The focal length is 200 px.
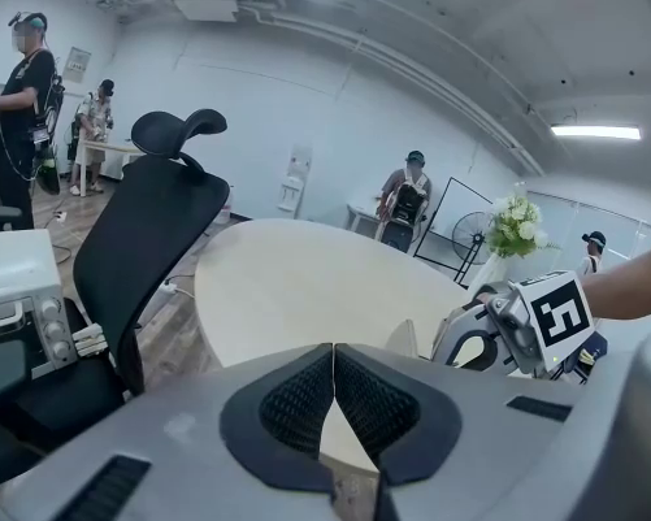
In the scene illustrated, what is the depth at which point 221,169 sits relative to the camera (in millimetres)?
2431

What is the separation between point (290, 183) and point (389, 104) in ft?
6.04

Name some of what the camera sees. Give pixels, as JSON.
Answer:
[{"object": "case", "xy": [403, 339]}]

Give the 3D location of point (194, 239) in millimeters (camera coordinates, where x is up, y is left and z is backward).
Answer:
(37, 248, -331)

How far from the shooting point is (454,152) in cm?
257.9

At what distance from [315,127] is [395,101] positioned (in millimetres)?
1253

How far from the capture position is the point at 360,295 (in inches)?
18.34

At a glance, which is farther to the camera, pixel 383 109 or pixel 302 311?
pixel 383 109

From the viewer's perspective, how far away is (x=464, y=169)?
2.70 m

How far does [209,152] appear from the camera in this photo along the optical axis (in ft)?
7.57

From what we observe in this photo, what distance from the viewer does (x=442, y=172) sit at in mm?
2712

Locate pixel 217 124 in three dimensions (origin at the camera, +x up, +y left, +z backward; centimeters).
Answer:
(31.9, 25.7, -36.8)

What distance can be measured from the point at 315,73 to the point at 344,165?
137.4 centimetres

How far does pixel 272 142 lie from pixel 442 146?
102.32 inches

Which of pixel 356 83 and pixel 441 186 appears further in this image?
pixel 441 186

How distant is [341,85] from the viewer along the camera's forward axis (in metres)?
2.09

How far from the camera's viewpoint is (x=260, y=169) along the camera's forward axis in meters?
2.50
